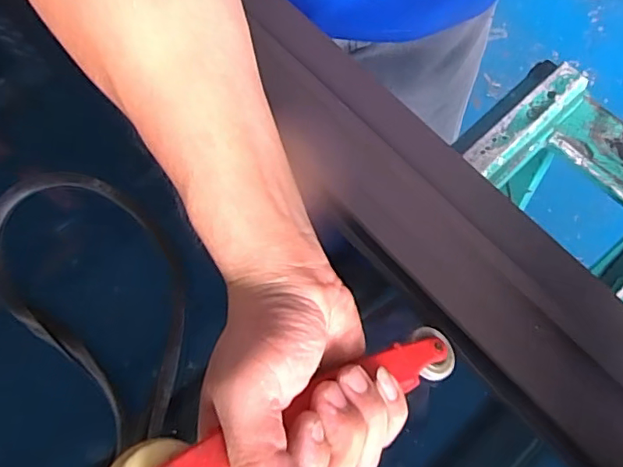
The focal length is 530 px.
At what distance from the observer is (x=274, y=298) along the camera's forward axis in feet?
0.840

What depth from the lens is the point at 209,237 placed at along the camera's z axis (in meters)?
0.271

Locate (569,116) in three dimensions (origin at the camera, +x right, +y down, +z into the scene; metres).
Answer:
(0.216, -0.098, 0.422)

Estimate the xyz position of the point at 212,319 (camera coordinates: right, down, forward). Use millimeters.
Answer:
(-66, 59, 380)

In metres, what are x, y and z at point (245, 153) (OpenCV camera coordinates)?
(-0.032, -0.040, 0.277)

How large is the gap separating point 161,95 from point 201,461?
0.558 feet

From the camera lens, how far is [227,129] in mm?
277

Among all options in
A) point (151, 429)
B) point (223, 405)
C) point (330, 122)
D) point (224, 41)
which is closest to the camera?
point (223, 405)

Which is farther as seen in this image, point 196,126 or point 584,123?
point 584,123

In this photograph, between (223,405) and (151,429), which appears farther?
(151,429)

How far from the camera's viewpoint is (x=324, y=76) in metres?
0.409

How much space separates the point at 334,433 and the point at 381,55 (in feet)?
1.340

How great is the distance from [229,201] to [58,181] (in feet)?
0.582

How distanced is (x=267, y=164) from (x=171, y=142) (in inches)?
1.86

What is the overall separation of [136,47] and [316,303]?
0.492 ft

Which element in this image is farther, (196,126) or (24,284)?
(24,284)

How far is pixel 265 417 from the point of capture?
0.734 ft

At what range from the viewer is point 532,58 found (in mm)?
1490

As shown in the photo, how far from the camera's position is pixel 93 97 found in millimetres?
2442

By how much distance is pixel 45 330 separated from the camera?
0.375m

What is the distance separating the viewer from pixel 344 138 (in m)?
0.405

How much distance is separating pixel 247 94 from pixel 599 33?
1.568 m

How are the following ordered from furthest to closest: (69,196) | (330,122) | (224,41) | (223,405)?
(69,196) → (330,122) → (224,41) → (223,405)
